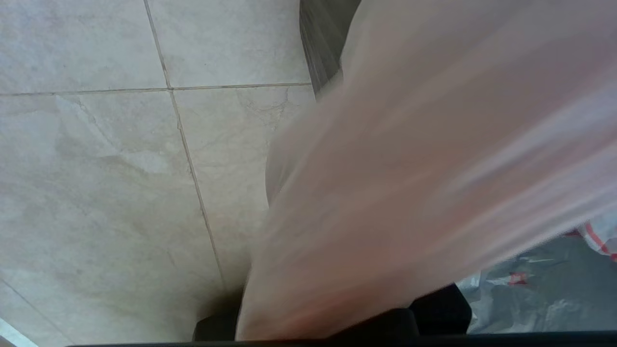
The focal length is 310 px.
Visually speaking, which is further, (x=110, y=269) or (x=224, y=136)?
(x=110, y=269)

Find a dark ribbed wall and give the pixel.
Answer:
[323, 48]

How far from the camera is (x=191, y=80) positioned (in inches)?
11.90

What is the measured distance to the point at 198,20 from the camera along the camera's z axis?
0.269 meters

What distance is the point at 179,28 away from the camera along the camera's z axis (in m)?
0.271

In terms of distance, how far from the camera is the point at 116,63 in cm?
28.3

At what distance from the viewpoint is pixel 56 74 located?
283 mm

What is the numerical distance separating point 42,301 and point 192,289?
0.237 meters

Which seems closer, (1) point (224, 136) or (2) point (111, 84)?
(2) point (111, 84)

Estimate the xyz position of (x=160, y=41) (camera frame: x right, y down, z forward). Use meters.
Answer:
(-0.130, -0.121, 0.276)

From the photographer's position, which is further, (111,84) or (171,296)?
(171,296)

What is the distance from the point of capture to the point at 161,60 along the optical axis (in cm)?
28.6

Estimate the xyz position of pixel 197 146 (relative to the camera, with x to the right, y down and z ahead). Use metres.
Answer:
(-0.124, -0.035, 0.351)

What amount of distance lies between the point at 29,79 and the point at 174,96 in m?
0.124

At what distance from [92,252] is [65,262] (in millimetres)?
48

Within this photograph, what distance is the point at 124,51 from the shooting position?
27.7 centimetres

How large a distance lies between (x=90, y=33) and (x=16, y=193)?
0.231 m

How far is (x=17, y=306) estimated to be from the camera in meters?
0.507
